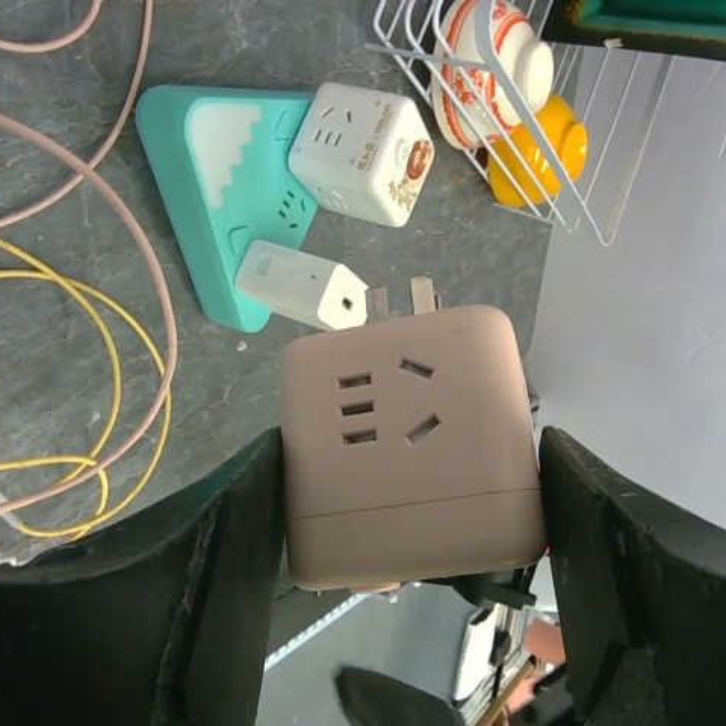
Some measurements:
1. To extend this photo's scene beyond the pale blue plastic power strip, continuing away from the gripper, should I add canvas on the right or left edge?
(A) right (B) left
(B) left
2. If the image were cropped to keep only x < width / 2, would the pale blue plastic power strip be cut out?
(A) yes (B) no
(B) no
